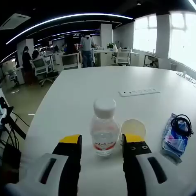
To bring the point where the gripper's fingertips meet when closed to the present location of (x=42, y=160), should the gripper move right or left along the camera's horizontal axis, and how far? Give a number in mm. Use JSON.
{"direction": "left", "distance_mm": 50}

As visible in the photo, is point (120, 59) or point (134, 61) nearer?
point (120, 59)

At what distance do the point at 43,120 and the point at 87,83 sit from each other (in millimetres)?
370

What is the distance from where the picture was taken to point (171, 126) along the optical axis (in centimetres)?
22.4

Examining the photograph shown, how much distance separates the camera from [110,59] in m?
2.906

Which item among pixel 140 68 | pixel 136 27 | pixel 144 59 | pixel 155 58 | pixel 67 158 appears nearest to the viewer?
pixel 67 158

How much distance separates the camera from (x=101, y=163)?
181 mm

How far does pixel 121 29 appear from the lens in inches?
169.38

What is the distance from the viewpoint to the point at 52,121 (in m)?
0.301

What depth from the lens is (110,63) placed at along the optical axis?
9.795ft

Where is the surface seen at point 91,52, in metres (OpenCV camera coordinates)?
(-0.222, -1.396, 2.409)

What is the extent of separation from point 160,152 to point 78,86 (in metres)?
0.534

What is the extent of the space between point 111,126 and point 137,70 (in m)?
0.895

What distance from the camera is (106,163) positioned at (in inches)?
7.01

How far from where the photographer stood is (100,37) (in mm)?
4688

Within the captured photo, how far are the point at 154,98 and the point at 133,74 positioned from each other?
36.7 centimetres

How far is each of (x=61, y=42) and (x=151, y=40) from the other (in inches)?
216.90

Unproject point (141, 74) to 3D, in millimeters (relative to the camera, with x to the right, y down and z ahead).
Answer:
(415, -224, 721)

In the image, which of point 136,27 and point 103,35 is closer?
point 136,27

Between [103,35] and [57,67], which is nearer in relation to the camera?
[57,67]

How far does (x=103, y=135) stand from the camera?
130mm

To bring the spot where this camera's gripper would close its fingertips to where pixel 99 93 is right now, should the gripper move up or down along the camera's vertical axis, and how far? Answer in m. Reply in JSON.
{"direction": "up", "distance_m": 0.072}

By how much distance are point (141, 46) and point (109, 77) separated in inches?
154.19

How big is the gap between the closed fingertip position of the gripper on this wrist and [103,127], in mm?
5

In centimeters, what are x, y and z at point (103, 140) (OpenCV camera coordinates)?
(0.9, 7.3, 13.5)

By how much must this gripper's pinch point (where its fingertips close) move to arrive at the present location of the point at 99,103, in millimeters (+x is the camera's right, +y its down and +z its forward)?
(-2, -41, -10)

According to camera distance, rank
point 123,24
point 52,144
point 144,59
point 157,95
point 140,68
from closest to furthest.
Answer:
1. point 52,144
2. point 157,95
3. point 140,68
4. point 144,59
5. point 123,24
